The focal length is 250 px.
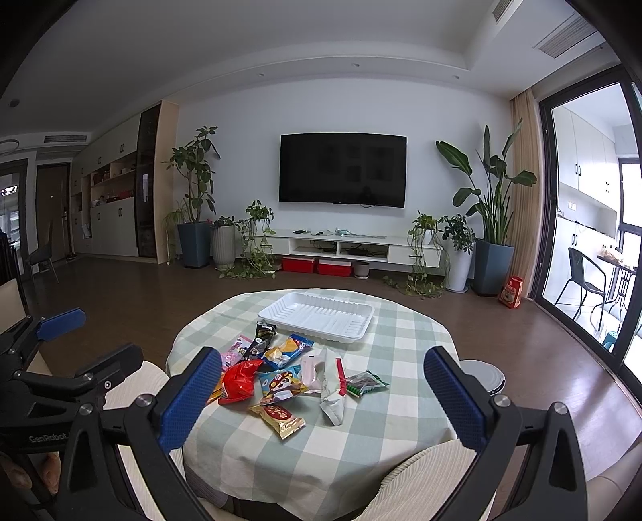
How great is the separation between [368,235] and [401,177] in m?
0.746

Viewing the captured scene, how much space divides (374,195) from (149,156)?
2.979m

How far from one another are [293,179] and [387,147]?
1.097 meters

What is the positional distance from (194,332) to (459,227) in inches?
100.53

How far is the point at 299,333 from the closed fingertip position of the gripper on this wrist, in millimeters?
462

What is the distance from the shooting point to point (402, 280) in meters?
2.559

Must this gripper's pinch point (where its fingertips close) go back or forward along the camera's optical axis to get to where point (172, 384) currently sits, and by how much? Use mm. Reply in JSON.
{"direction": "back", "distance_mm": 55}

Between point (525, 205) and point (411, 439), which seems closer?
point (411, 439)

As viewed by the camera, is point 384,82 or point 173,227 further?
point 173,227

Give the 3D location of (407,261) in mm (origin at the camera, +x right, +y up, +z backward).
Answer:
(874, 167, -2413)

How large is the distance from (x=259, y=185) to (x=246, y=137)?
0.657 meters

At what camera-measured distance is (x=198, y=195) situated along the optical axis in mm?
2534

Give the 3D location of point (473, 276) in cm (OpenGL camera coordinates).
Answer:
(176.8, 1.6, -249.0)

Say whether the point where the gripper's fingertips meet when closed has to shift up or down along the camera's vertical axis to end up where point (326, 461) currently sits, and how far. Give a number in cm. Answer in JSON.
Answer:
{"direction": "down", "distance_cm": 21.3}

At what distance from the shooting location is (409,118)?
2220 millimetres

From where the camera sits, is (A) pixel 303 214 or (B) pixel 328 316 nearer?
(B) pixel 328 316

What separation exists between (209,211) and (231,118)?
125.2 centimetres

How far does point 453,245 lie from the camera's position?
231.0 cm

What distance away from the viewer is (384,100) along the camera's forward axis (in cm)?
219.6

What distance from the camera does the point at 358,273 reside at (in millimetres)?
2629

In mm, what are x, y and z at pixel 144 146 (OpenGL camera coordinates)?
(-2456, 1817, -2365)

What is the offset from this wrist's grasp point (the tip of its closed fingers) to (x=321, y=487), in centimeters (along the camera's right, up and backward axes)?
(-0.2, -24.0, -10.7)

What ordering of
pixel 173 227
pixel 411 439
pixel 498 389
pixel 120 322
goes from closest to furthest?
pixel 411 439 < pixel 498 389 < pixel 120 322 < pixel 173 227

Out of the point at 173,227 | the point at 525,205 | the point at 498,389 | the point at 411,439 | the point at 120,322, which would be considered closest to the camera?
the point at 411,439

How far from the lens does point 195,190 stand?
2.573 meters

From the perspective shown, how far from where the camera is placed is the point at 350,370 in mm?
452

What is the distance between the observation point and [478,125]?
208.1 cm
